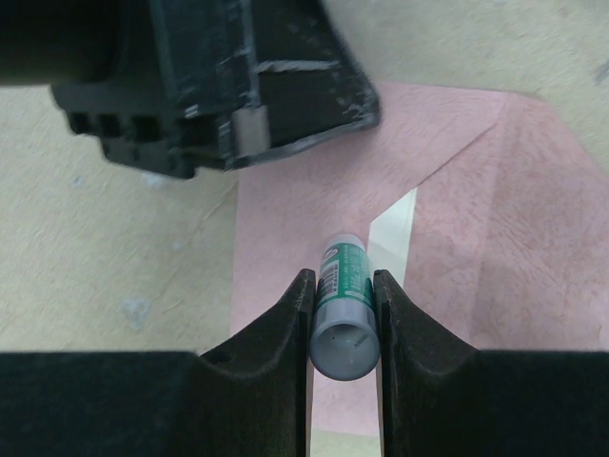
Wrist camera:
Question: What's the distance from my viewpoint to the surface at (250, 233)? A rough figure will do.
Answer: 19 cm.

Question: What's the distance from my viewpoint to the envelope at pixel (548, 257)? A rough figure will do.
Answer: 17 cm.

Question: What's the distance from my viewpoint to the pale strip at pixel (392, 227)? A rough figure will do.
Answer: 18 cm.

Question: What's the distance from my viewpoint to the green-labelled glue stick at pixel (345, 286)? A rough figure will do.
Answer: 13 cm.

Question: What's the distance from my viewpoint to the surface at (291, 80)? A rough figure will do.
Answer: 13 cm.

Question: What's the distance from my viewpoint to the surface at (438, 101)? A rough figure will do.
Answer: 17 cm.

